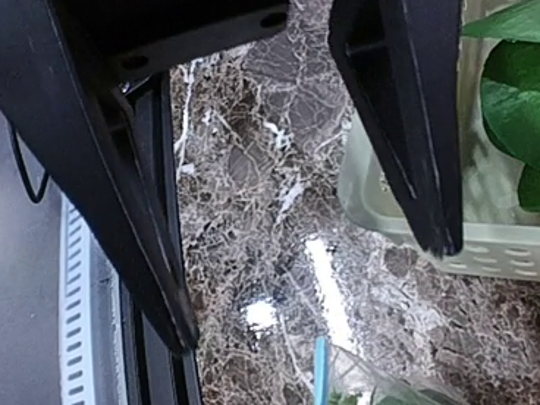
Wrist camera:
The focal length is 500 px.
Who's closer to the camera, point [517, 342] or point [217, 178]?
point [517, 342]
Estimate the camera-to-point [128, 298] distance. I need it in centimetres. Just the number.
32.7
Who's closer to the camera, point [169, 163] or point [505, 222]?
point [505, 222]
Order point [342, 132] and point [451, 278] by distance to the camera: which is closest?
point [451, 278]
